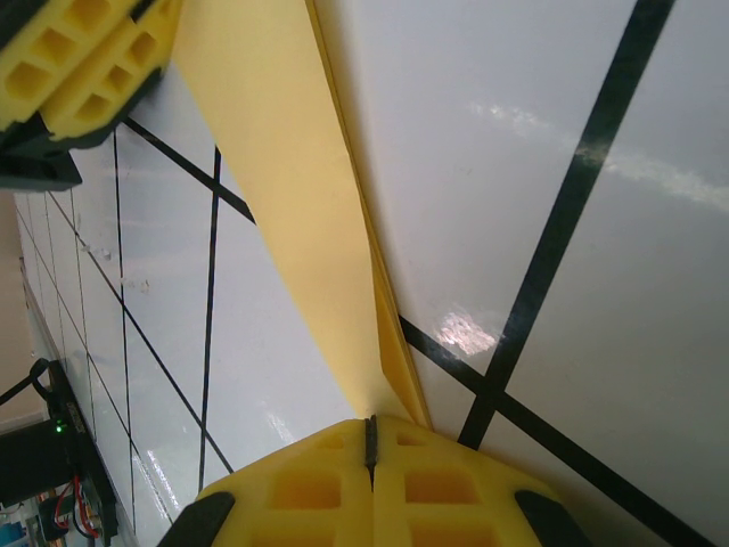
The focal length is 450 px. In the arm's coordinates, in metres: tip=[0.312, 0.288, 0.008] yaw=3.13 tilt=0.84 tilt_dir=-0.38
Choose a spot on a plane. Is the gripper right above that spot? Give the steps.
Plane: pixel (285, 171)
Spot straight below the gripper: (386, 437)
Offset right in the image: about -0.024 m
Offset up in the image: about 0.056 m
Image right, in the arm's axes = (cos(yaw), sin(yaw)) = (cos(3.13), sin(3.13)) = (-1.000, 0.012)
Image up, in the arm's axes = (-sin(yaw), cos(yaw)) = (-0.012, -1.000)
Move = offset right * image right + offset up * image up = -0.024 * (-1.000, 0.012) + 0.056 * (-0.012, -1.000) = (0.023, -0.056) m
Goal = tip + move = (0.312, 0.288) + (0.023, -0.056) = (0.335, 0.232) m
Distance to move = sqrt(0.023^2 + (-0.056)^2) = 0.061 m
Lined up (within 0.02 m)? 0.061 >= 0.02, so no
